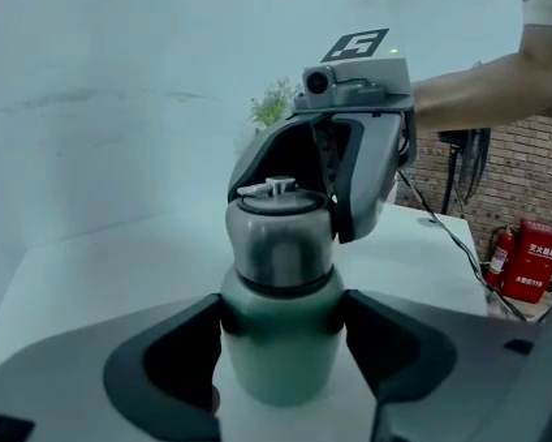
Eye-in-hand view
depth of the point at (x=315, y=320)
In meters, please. 0.095
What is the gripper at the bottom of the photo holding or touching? Its dark jaws are around the pale green body of a bottle with a silver top.
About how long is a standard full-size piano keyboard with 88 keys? It is about 1.2 metres long, or roughly 4 feet.
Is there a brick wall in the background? Yes, on the right
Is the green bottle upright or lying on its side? Upright
